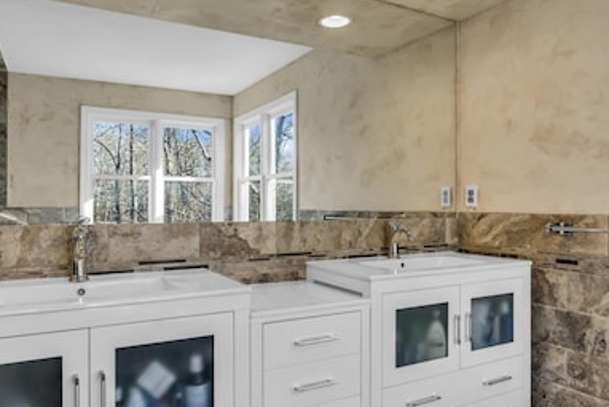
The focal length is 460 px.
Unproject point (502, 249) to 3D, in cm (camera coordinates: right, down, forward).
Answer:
(104, 24, 245)

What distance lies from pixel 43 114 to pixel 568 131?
87.2 inches

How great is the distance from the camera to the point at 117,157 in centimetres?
177

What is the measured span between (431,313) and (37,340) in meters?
1.44

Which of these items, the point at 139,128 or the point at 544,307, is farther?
the point at 544,307

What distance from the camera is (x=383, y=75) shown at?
2569 millimetres

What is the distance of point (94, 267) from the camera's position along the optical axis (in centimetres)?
174

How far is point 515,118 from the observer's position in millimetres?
2394

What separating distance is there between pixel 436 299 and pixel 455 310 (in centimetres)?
12

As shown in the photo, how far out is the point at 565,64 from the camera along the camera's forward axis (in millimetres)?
2176

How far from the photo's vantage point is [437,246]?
262cm

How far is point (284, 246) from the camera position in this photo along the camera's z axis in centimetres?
215

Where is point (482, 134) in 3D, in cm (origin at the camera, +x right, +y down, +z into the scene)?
(97, -37, 257)

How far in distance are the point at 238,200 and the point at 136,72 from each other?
0.65 meters

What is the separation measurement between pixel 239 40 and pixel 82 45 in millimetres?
666

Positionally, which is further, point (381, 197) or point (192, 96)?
point (381, 197)

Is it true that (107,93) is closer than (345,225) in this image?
Yes

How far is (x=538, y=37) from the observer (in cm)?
229

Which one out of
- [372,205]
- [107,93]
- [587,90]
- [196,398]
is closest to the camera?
[196,398]

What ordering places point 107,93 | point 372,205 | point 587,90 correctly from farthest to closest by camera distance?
point 372,205, point 587,90, point 107,93

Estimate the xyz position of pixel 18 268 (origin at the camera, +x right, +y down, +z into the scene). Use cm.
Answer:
(-102, 23, 163)

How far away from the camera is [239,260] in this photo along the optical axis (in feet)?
6.69

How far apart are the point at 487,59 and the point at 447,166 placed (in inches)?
23.9
